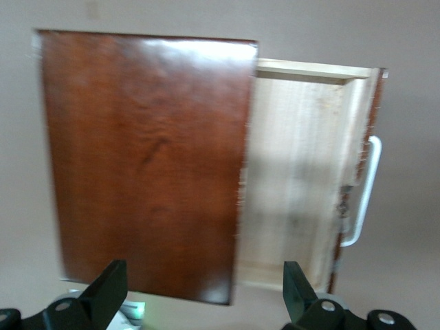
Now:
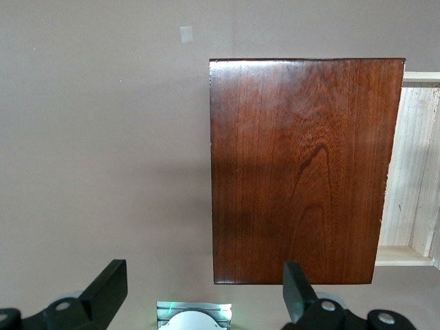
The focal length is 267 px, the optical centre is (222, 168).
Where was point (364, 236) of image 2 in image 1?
[219, 251]
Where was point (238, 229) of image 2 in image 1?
[81, 224]
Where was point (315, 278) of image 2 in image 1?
[168, 290]
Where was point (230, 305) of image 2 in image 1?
[144, 304]
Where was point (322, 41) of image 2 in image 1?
[237, 25]
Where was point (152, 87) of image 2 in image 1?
hidden
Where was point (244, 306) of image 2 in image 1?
[156, 307]
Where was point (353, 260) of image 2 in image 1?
[209, 277]
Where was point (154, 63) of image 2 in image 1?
hidden
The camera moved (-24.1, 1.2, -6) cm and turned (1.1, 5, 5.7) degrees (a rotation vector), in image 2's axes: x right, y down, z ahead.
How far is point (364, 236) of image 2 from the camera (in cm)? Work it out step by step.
Same point in image 1: (219, 251)
Lens distortion: small
With the camera's turn undone = (219, 251) rotated by (-1.1, -5, -5.7) degrees = (204, 258)
Parallax in x = 204 − 364 = -160 px
Pixels from centre = 204 − 222 = -18 px
Depth = (focal length × move right − pixels from centre × move ahead) ÷ parallax = (267 × (-24.1) − (-18) × (-6)) ÷ (-160) = (-6434.7 − 108) ÷ (-160) = -6542.7 ÷ (-160) = 40.9 cm
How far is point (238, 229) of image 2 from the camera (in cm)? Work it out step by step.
Same point in image 1: (81, 224)
Lens distortion: small
With the camera's turn undone = (81, 224) rotated by (-1.1, -5, -5.7) degrees = (56, 248)
Parallax in x = 56 − 238 = -182 px
Pixels from centre = 56 − 222 = -166 px
Depth = (focal length × move right − pixels from centre × move ahead) ÷ parallax = (267 × (-24.1) − (-166) × (-6)) ÷ (-182) = (-6434.7 − 996) ÷ (-182) = -7430.7 ÷ (-182) = 40.8 cm
